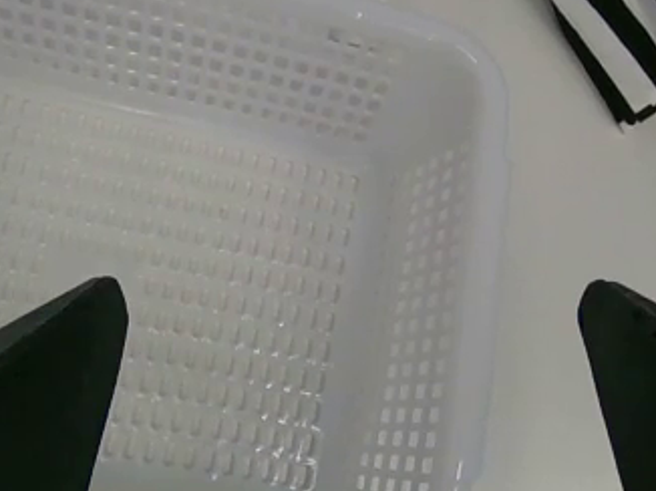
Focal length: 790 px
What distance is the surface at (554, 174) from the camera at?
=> 47.7 centimetres
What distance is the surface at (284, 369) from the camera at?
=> 41.4 centimetres
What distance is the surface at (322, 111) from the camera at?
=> 41.8 centimetres
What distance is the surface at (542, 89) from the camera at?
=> 49.0 centimetres
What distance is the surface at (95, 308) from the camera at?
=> 13.7 centimetres
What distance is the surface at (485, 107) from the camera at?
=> 36.0 centimetres
